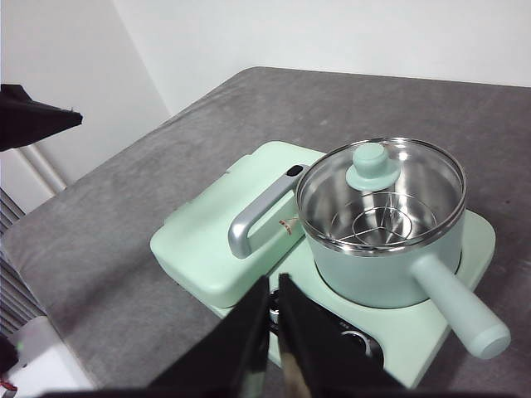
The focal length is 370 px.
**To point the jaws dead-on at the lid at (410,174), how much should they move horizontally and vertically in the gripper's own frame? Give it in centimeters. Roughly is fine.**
right: 14 / down: 5

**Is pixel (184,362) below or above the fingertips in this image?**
below

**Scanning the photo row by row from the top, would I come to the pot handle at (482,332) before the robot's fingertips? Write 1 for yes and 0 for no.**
0

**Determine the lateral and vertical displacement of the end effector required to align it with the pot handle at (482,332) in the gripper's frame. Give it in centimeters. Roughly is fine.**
right: 14 / down: 11

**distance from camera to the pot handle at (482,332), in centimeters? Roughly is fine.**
26

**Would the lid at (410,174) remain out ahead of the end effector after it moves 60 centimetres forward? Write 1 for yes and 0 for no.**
0

